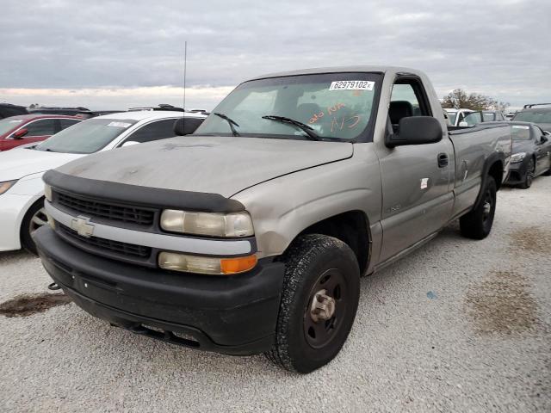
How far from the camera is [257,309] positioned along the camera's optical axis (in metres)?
2.04

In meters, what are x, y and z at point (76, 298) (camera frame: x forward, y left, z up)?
(2.40, 1.10, -0.51)

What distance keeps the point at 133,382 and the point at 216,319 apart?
0.87 meters

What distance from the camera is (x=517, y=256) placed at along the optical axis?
15.2 feet

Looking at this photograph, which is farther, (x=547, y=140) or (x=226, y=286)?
(x=547, y=140)

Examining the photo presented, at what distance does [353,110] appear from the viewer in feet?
9.98

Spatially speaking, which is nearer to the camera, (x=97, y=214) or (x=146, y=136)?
(x=97, y=214)

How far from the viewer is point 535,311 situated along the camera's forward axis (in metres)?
3.33

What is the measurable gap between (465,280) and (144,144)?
3.04 metres

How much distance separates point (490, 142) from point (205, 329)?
4.13 meters

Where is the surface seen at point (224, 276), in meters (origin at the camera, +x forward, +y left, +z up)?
(2.00, 0.24, -0.32)

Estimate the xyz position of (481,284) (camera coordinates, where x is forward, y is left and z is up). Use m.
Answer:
(3.88, -1.85, -0.70)

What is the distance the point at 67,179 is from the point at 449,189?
3092mm

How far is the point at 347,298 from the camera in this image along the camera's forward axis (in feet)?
8.80

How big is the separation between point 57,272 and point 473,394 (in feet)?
7.92

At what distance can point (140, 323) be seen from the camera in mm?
2178

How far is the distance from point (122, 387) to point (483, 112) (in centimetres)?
1602

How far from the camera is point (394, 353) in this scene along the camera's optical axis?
2752 millimetres

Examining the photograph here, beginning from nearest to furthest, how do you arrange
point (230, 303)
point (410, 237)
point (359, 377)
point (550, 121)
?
point (230, 303) < point (359, 377) < point (410, 237) < point (550, 121)

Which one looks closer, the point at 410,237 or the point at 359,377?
the point at 359,377

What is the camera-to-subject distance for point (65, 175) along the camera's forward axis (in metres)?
2.59

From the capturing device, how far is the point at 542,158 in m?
10.3

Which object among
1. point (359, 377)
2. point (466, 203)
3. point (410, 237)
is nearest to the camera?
point (359, 377)
